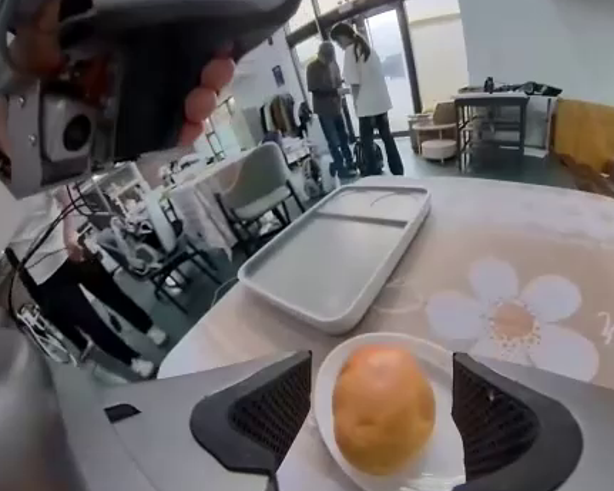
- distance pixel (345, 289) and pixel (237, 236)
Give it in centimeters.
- About 147.9 cm.
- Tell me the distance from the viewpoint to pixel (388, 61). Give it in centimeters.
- About 275.3 cm.
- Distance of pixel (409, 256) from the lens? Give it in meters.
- About 0.263 m.
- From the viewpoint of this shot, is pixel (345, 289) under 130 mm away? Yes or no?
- No.
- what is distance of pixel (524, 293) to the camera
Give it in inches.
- About 5.8 in.
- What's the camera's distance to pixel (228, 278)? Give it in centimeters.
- About 180.0 cm.
